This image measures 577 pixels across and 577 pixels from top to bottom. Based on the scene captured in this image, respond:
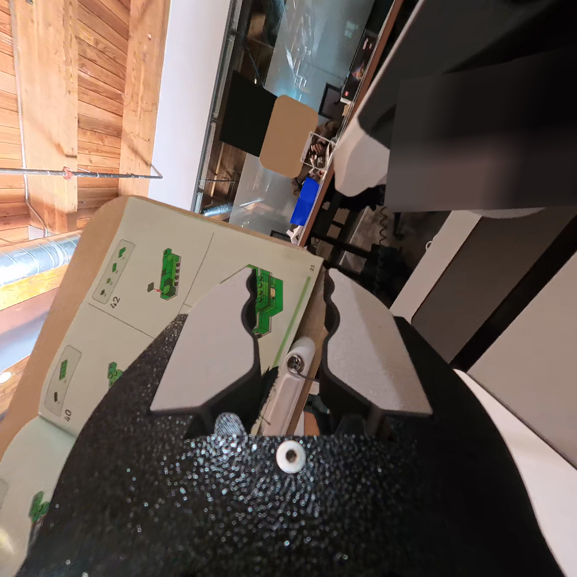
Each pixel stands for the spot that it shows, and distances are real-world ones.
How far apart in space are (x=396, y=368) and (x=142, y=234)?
0.213 metres

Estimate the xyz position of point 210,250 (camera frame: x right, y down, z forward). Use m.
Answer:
(-0.061, -0.029, 0.187)

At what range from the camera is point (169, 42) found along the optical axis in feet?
9.375

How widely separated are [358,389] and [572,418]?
17.8 centimetres

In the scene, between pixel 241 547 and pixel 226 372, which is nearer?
pixel 241 547

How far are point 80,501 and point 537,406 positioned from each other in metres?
0.243

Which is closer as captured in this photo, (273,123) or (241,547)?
(241,547)

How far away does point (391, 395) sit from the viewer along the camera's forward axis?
0.214 ft

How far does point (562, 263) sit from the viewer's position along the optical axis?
18.3cm

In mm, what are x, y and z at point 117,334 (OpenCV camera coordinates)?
(-134, 36, 190)

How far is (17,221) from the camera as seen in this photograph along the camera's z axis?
2382mm

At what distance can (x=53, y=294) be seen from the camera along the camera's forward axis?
2411mm

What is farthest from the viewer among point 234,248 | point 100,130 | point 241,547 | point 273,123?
point 100,130

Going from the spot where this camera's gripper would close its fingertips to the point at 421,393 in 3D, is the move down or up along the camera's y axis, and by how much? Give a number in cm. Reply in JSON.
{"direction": "down", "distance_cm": 3.8}

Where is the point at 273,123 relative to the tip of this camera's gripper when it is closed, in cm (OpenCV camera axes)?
(-7.6, -83.4, 108.9)

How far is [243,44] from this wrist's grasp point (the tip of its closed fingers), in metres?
4.098

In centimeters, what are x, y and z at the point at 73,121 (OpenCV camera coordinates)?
(-192.1, -149.1, 216.2)

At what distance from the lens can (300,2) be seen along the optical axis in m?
2.727

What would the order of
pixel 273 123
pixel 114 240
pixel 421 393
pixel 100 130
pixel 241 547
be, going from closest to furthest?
pixel 241 547 < pixel 421 393 < pixel 114 240 < pixel 273 123 < pixel 100 130

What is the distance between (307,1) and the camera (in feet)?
8.922

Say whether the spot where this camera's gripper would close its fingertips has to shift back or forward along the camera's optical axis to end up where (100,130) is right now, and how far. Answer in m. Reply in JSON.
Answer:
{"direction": "forward", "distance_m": 2.735}

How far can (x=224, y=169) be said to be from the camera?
144.82 inches

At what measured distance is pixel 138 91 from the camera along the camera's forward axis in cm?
300.3

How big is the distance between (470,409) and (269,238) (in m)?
0.151

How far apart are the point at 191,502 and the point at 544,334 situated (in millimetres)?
243

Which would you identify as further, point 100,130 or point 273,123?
point 100,130

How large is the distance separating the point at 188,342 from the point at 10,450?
0.746 ft
